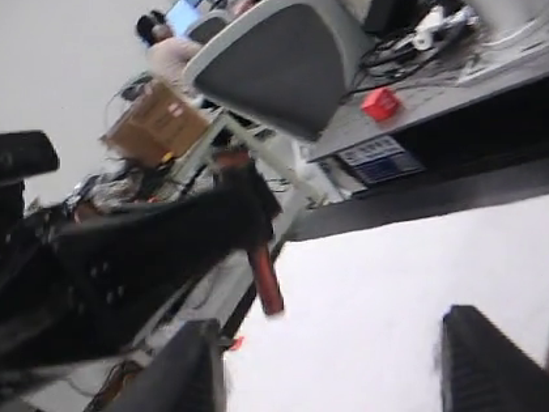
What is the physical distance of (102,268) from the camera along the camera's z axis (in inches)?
9.40

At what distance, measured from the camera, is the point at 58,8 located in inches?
161.94

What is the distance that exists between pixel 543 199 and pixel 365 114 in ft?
1.241

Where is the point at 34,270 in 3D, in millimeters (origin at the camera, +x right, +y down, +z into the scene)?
(-86, 23, 240)

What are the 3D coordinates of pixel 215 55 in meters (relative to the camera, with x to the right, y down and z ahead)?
(-0.129, -0.326, 1.386)

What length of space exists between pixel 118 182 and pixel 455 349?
2.576 metres

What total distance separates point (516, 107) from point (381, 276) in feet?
0.738

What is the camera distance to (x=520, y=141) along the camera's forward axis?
65.3 centimetres

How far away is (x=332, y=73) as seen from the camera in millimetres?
1380

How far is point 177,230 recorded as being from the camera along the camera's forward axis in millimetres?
251

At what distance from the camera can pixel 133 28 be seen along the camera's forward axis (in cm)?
427.4

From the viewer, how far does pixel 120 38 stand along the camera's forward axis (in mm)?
4230

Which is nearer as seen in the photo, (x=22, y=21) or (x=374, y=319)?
(x=374, y=319)

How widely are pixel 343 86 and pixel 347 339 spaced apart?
0.856 meters

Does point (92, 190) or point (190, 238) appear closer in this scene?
point (190, 238)

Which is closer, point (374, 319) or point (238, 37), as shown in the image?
point (374, 319)

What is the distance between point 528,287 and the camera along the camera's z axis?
496mm

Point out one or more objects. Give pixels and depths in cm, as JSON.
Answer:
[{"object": "grey chair", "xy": [285, 50], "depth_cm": 134.1}]
